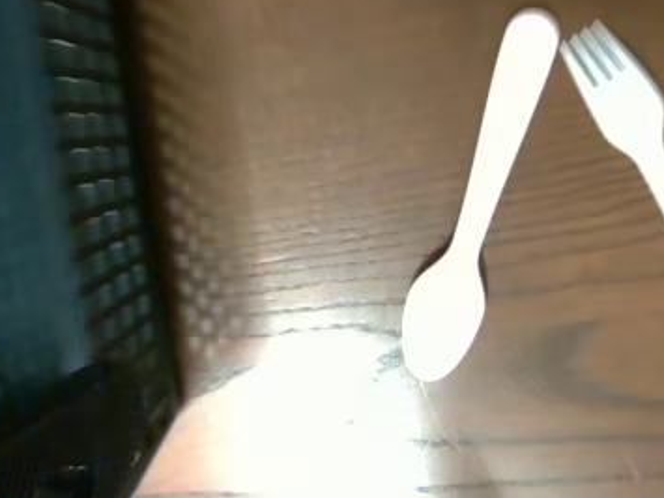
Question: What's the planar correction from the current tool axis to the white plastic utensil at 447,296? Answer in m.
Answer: 0.010 m right, 0.083 m down

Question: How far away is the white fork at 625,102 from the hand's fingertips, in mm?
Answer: 198 mm

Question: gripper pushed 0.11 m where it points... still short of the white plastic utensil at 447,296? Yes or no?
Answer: yes

